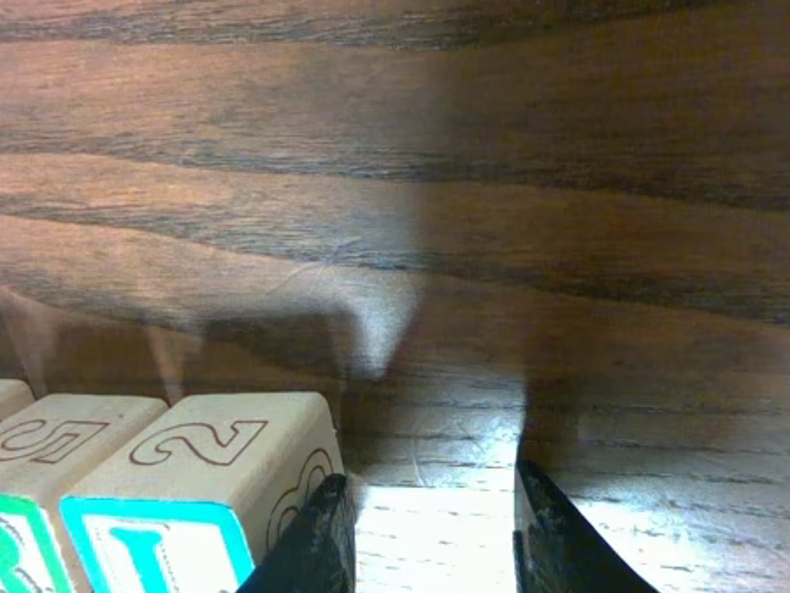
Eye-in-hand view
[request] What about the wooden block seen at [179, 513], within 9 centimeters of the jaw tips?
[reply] yep
